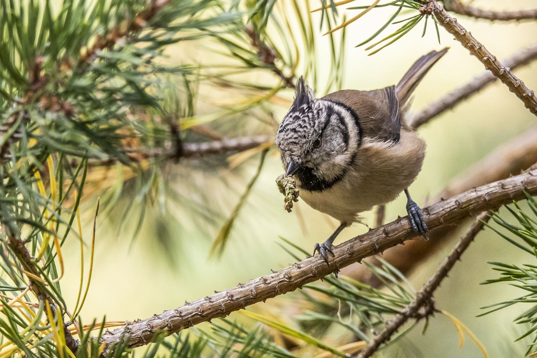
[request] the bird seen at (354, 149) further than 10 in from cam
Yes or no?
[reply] no
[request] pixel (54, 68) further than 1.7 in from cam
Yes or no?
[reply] yes
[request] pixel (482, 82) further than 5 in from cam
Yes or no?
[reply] yes
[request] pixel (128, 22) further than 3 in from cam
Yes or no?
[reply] yes
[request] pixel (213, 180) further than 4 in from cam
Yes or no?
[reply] yes
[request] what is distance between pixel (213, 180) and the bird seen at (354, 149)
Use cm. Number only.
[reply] 7.1
